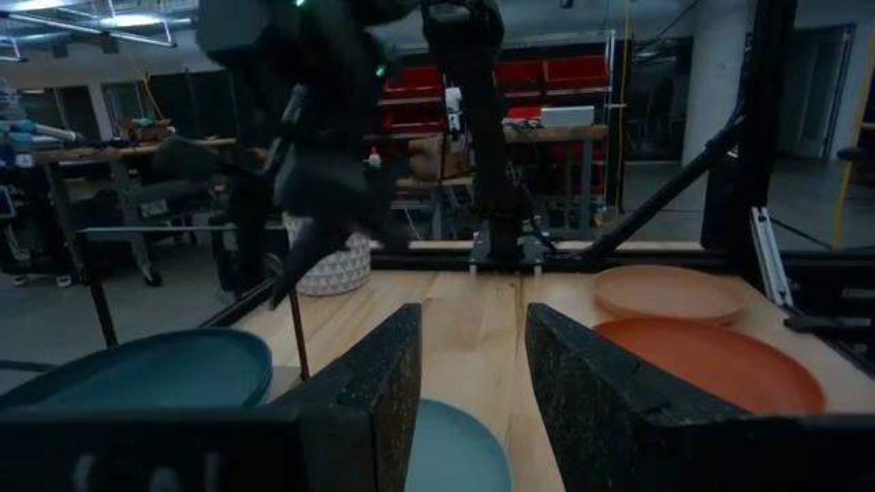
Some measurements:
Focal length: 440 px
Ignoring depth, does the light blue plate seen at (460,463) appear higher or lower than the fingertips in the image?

lower

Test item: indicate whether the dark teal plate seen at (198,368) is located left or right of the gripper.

left

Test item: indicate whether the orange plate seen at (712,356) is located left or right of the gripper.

right

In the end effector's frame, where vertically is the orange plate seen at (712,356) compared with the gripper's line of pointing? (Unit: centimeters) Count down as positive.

19.9

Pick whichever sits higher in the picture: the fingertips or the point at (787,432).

the fingertips

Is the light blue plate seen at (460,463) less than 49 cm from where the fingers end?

yep

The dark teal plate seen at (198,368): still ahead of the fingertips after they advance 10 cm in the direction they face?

yep

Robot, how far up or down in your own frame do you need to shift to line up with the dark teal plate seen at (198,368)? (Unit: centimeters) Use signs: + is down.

16.7

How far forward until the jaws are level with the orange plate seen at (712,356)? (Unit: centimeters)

28.9

